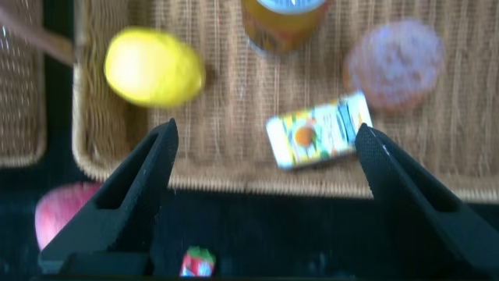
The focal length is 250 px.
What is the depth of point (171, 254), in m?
0.261
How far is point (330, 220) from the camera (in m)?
0.252
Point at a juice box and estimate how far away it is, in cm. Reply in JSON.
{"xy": [319, 130], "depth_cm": 20.1}
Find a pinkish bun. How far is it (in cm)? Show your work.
Position in the image: (396, 63)
Endpoints: (362, 37), (429, 91)
Size in pixels = √((429 − 362)² + (91 − 37)²) = 86 px
Actual size ≈ 6.4 cm
Depth = focal length × actual size ÷ size in pixels = 250 × 6.4 ÷ 86 = 18.6 cm
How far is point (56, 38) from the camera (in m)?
0.173
